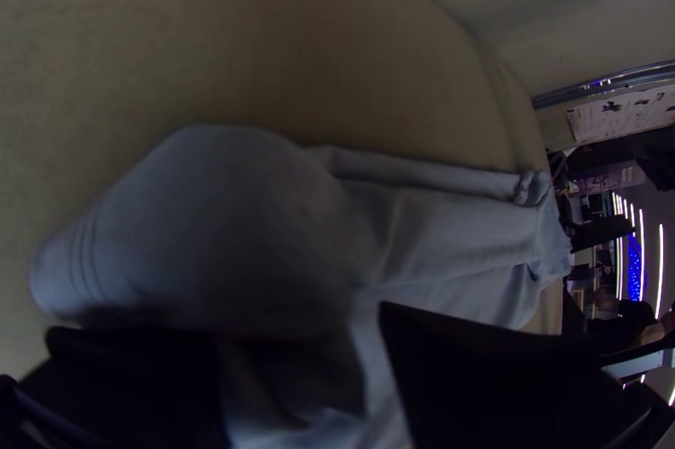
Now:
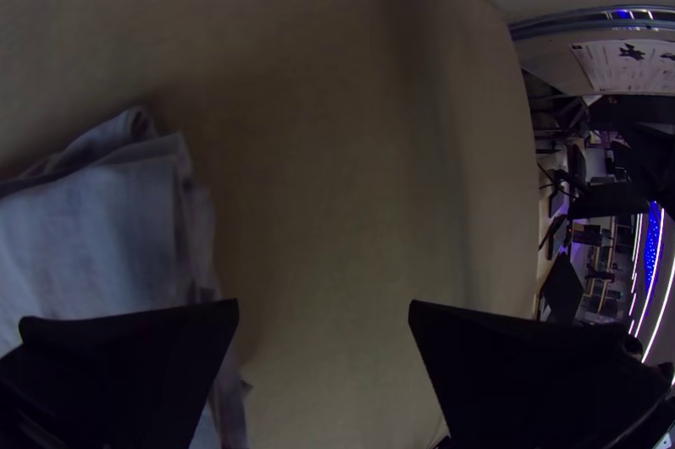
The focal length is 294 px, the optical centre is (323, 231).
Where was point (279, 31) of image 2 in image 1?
[481, 105]
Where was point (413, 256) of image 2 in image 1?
hidden
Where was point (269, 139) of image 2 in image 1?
[493, 170]
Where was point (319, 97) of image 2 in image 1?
[499, 150]
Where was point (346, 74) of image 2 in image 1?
[502, 139]
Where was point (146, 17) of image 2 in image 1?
[438, 67]
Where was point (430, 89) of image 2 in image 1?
[521, 151]
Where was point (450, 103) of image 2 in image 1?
[526, 161]
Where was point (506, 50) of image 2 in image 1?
[534, 121]
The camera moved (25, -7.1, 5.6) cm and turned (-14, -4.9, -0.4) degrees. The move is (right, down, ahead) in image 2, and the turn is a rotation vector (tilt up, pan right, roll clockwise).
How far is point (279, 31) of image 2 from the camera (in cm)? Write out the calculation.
Match in image 1: (481, 105)
Lens distortion: too large to triangulate
Depth ≈ 17.8 cm
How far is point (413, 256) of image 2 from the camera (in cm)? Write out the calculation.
Match in image 1: hidden, so can't triangulate
Depth ≈ 27.6 cm
